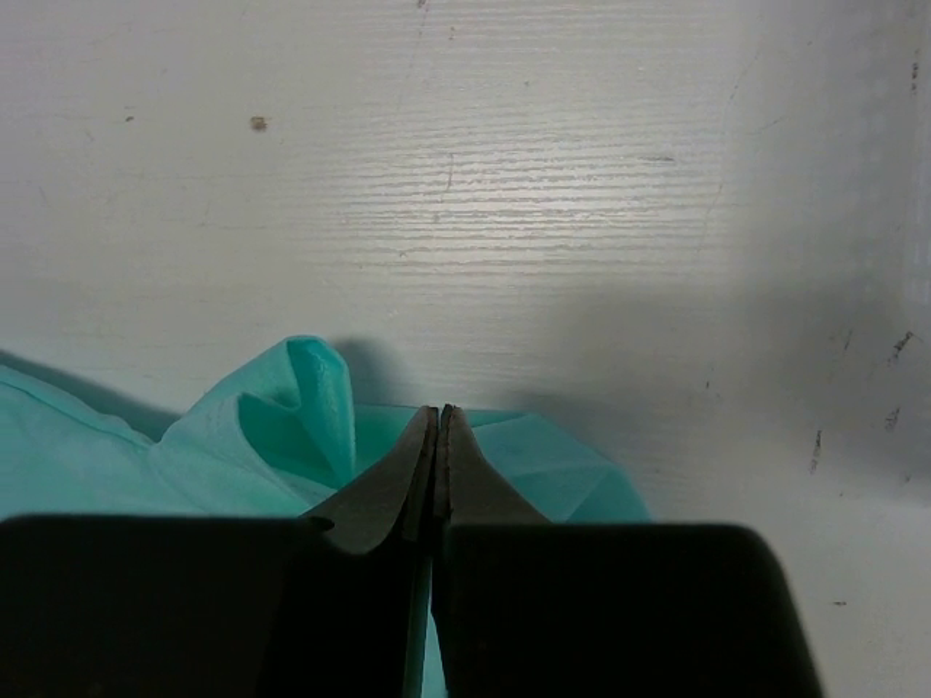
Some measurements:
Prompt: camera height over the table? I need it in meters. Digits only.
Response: 0.20

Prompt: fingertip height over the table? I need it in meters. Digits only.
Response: 0.06

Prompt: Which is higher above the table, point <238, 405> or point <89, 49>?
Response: point <238, 405>

